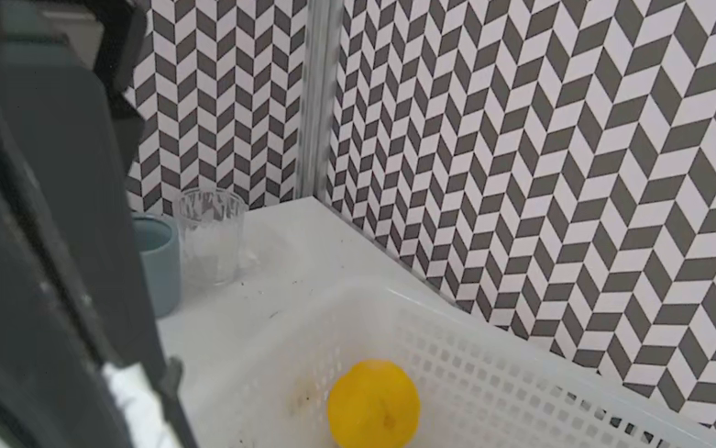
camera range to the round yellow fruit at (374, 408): 46 cm
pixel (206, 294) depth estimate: 65 cm
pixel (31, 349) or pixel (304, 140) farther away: pixel (304, 140)
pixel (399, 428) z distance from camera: 46 cm
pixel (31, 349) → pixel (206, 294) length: 60 cm
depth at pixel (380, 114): 74 cm
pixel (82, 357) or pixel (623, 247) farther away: pixel (623, 247)
